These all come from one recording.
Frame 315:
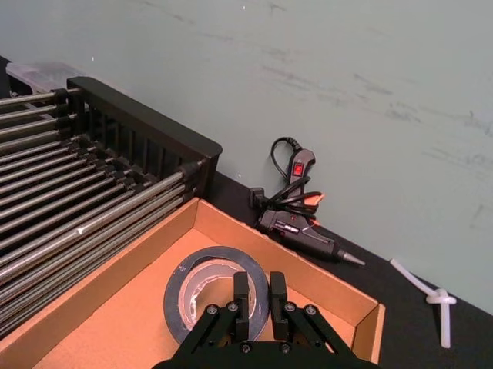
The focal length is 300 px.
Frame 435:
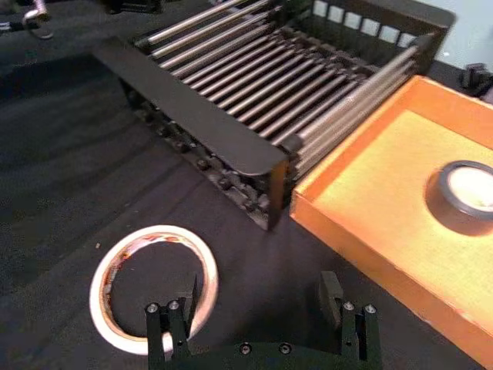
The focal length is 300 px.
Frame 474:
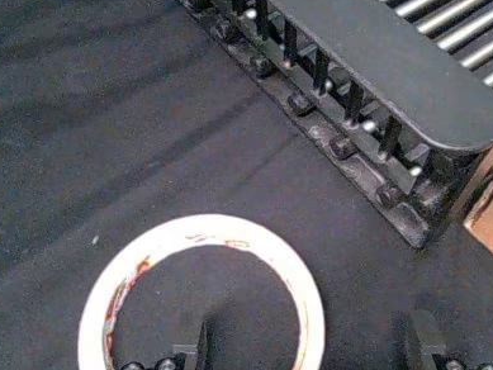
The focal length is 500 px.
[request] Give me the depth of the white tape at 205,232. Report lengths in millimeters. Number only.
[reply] 217
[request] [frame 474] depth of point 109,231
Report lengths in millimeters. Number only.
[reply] 227
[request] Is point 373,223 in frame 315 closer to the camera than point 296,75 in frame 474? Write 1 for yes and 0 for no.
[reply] 0
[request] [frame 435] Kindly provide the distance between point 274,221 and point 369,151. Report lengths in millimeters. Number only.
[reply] 129
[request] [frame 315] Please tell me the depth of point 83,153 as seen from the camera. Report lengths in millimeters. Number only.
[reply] 368
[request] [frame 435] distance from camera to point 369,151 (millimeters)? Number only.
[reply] 299
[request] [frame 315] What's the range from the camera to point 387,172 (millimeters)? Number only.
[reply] 319
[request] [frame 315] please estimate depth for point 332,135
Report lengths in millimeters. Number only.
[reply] 332
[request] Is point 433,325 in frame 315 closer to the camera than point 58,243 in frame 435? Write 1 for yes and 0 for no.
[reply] 0
